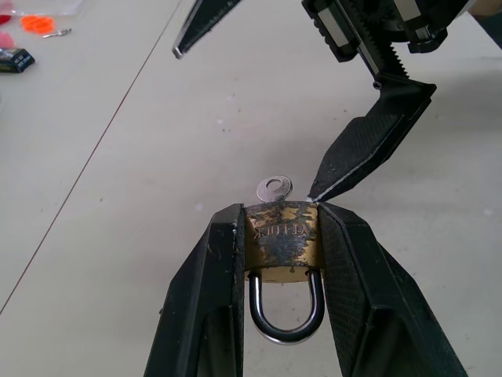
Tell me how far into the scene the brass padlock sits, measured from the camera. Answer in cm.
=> 9.0 centimetres
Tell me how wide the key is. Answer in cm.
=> 1.3 centimetres
